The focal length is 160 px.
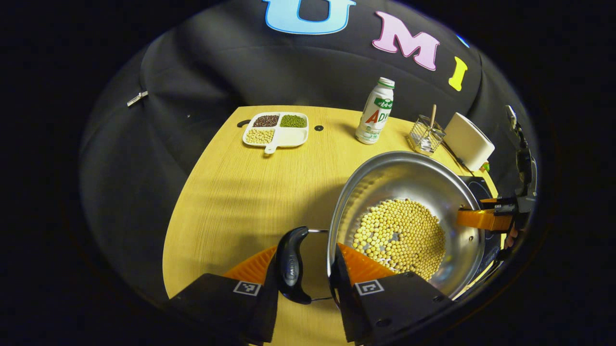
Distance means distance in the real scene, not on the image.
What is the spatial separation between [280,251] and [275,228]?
114 mm

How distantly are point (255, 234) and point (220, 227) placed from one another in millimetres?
63

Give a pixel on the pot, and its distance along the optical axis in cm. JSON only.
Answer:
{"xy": [409, 216], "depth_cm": 19.9}

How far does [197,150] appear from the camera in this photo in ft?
1.884

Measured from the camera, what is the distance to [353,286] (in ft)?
0.204

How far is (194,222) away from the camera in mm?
203

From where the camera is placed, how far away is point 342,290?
6.6 centimetres

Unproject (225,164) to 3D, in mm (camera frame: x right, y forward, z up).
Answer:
(-172, 294, 27)

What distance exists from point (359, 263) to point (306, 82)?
59.2 centimetres

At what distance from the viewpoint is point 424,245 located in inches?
6.45

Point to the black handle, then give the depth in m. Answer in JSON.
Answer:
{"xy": [291, 264], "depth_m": 0.097}

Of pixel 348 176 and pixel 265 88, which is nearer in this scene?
pixel 348 176

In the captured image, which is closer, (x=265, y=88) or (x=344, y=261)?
(x=344, y=261)

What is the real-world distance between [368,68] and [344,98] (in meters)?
0.184

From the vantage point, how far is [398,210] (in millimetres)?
206

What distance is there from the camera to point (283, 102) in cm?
51.9

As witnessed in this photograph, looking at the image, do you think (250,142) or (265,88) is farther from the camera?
(265,88)

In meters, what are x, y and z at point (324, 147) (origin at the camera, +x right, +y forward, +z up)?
(0.041, 0.354, 0.076)

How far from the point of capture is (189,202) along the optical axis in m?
0.226
